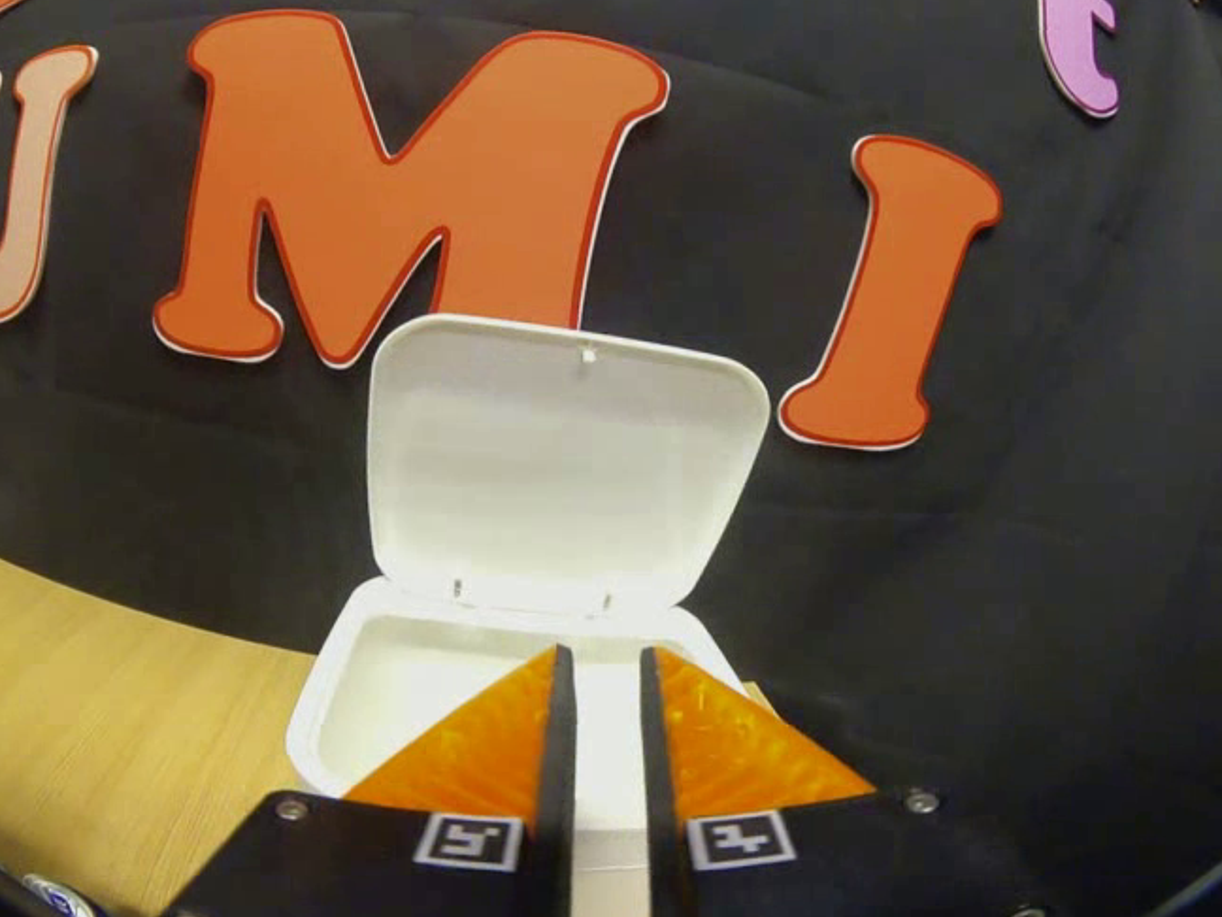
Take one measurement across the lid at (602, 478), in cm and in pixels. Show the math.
Actual span ≈ 20.9 cm
Endpoints: (368, 449), (737, 495)
Span in the image = √((737 − 368)² + (495 − 449)²) = 372 px
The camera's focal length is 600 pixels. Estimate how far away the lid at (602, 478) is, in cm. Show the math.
Distance = focal length × actual span / span in the image = 600 × 20.9 / 372 = 33.7 cm
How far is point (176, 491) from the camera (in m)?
0.451
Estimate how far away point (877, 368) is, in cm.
48.4
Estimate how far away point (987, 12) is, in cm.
38.9
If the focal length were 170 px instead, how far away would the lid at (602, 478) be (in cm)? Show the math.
Distance = focal length × actual span / span in the image = 170 × 20.9 / 372 = 9.6 cm
